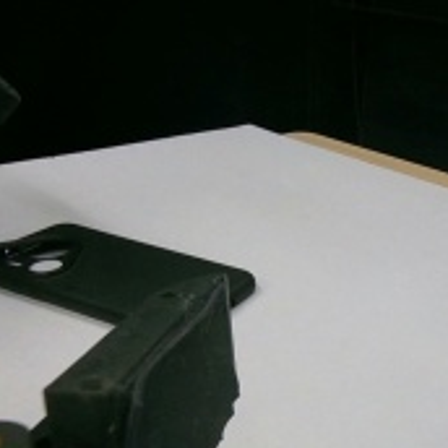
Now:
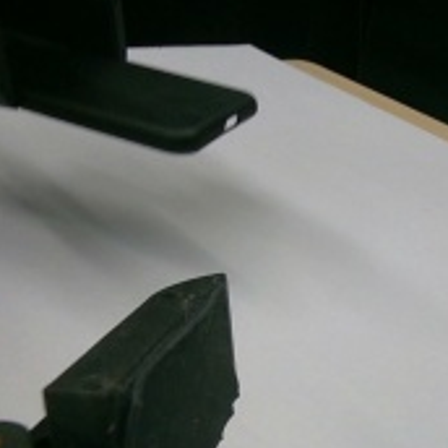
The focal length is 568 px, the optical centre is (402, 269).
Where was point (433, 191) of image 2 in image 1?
[433, 234]
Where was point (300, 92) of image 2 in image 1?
[300, 160]
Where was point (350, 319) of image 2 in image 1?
[361, 362]
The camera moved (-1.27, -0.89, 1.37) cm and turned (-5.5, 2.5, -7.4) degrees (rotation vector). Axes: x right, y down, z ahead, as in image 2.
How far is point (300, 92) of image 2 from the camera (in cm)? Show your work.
Match in image 1: (300, 160)
Lens distortion: small
With the camera's turn undone = (300, 160) rotated by (5.5, -2.5, 7.4) degrees = (290, 87)
Parallax in x = 290 - 300 = -10 px
Pixels from centre = 290 - 402 = -112 px
Depth = (focal length * move right - pixels from centre * move ahead) / parallax = (568 * (-1.27) - (-112) * 1.37) / (-10) = (-721.36 - (-153.44)) / (-10) = -567.92 / (-10) = 56.8 cm
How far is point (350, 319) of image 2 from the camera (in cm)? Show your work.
Match in image 1: (361, 362)
Lens distortion: small
With the camera's turn undone = (361, 362) rotated by (5.5, -2.5, 7.4) degrees = (329, 300)
Parallax in x = 329 - 350 = -21 px
Pixels from centre = 329 - 402 = -73 px
Depth = (focal length * move right - pixels from centre * move ahead) / parallax = (568 * (-1.27) - (-73) * 1.37) / (-21) = (-721.36 - (-100.01)) / (-21) = -621.35 / (-21) = 29.6 cm
